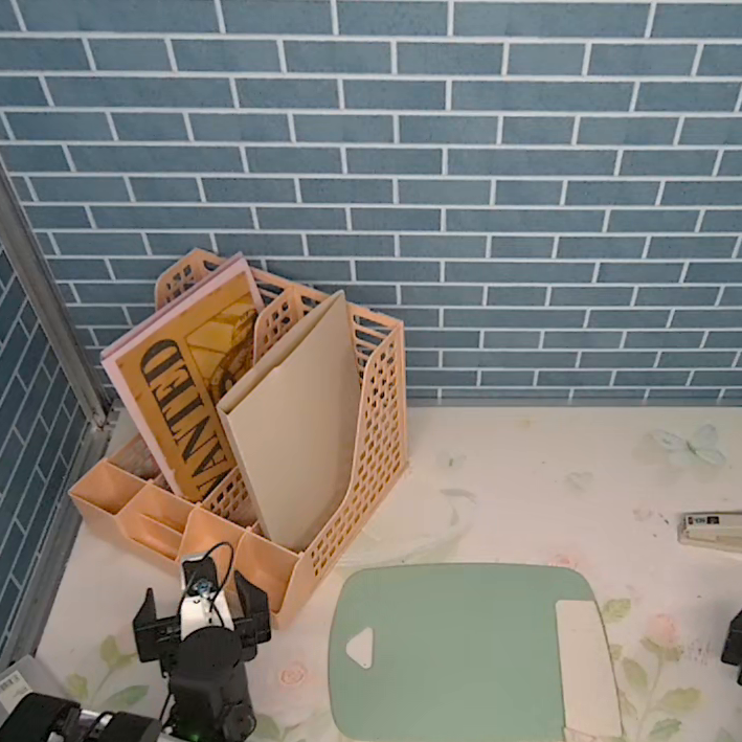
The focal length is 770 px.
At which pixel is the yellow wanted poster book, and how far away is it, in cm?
(172, 367), 92.3 cm
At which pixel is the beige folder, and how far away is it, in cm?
(293, 423), 95.7 cm
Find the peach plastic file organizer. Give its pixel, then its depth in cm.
(196, 266), 104.8 cm
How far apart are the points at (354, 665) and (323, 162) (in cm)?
62.6
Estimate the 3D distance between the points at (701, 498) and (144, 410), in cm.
77.3
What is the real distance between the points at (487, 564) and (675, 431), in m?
0.392
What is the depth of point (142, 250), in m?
1.058
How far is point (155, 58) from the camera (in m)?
0.864
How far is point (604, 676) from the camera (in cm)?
93.1
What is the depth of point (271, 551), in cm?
94.9
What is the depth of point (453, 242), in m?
1.045
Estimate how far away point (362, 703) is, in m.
0.918
